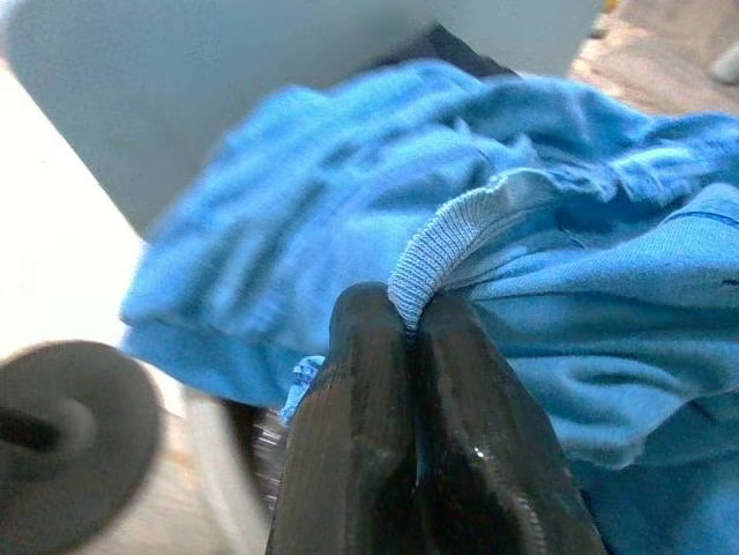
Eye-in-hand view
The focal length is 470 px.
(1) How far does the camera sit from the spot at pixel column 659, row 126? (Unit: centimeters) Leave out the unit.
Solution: 16.9
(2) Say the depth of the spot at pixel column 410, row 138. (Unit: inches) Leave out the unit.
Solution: 6.1
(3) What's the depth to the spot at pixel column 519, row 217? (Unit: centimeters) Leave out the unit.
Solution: 11.3
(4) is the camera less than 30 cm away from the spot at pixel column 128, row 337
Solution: yep
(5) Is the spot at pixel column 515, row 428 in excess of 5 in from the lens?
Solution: nope
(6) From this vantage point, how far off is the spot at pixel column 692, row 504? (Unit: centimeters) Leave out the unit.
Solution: 13.6
